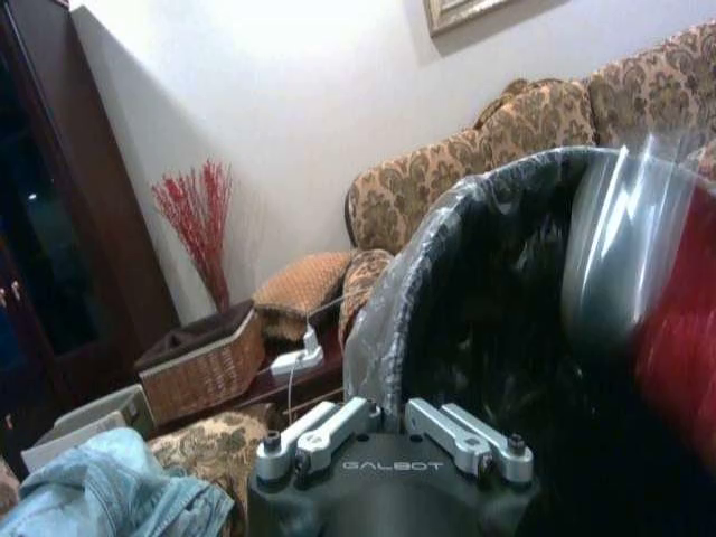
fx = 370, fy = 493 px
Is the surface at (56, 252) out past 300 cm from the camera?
Nope.
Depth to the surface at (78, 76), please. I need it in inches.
Roughly 71.6 in.
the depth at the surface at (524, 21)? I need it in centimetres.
Roughly 199.1 cm.
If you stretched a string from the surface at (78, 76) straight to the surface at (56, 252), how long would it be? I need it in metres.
Roughly 0.675 m.
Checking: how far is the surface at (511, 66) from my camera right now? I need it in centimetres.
Roughly 202.2 cm.
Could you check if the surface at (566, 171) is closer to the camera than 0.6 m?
Yep.
